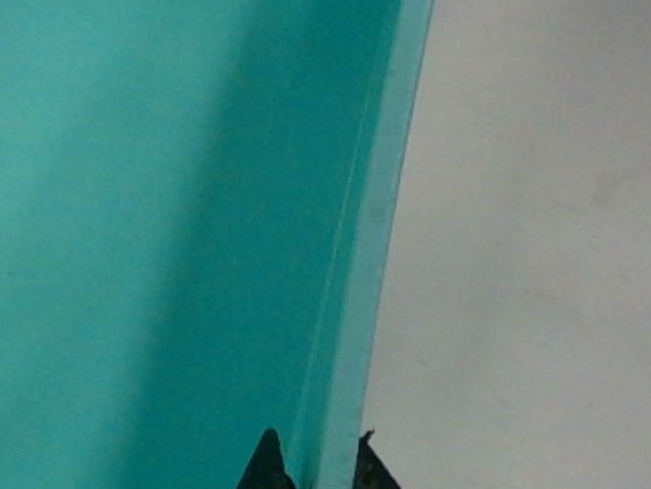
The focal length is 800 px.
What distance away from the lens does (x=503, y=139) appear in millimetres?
335

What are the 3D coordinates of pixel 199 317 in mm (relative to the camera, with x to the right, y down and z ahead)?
(-30, 18, 190)

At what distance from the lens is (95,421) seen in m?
0.182

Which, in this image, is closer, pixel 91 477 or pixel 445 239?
pixel 91 477

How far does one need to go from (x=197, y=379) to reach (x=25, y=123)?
82 mm

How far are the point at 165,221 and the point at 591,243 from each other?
190mm

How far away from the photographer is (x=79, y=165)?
0.201m

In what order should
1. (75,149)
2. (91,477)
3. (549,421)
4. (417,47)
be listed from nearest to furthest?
(417,47), (91,477), (75,149), (549,421)

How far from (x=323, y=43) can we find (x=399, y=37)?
108 mm

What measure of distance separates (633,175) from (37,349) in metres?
0.242

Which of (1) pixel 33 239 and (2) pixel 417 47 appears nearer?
(2) pixel 417 47

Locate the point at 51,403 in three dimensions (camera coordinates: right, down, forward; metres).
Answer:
(-0.065, 0.038, 0.183)

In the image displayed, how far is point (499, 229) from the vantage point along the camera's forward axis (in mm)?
321

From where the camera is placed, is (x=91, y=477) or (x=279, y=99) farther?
(x=279, y=99)

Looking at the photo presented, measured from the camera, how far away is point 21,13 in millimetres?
213

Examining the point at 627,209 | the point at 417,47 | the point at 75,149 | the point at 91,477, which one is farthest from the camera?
the point at 627,209

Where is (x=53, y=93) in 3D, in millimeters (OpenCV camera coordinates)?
(-72, -40, 207)

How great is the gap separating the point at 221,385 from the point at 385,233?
3.83 inches

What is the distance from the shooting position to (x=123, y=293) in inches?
7.54

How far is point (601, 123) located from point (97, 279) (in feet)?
0.728

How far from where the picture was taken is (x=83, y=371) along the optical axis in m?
0.185

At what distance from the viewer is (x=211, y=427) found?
0.182m

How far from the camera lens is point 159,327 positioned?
189mm
